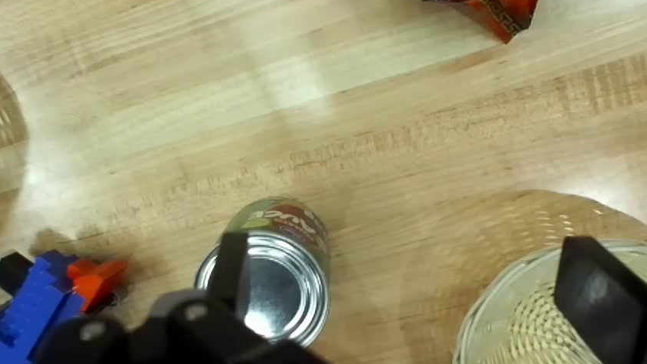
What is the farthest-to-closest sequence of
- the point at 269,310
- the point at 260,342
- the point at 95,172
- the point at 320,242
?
1. the point at 95,172
2. the point at 320,242
3. the point at 269,310
4. the point at 260,342

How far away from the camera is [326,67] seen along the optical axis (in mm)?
324

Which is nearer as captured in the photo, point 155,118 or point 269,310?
point 269,310

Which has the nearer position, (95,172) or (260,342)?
(260,342)

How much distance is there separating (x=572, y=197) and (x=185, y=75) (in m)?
0.236

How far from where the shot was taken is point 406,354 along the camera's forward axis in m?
0.357

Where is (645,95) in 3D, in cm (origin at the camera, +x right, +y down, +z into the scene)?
(17.7, -4.8, 32.0)

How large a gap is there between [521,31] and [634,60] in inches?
2.48

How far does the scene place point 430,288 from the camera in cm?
34.8

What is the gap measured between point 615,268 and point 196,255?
0.261 meters

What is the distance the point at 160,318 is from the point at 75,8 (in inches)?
10.65

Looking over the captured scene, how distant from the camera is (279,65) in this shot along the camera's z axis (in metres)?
0.325

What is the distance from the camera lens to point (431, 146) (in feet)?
1.085

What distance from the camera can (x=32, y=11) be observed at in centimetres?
32.4

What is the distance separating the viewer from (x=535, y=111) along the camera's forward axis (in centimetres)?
32.4

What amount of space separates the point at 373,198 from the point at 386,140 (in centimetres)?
3.6

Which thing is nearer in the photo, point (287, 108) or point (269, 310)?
point (269, 310)

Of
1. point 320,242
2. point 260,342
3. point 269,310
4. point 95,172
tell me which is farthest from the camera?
point 95,172

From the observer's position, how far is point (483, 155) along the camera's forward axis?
33.1cm

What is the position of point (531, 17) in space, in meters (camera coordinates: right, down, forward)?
(0.101, -0.081, 0.282)

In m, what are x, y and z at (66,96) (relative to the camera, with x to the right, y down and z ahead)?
(-0.154, -0.051, 0.333)

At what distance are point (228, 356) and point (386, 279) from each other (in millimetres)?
262

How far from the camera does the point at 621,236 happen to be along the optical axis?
334 millimetres
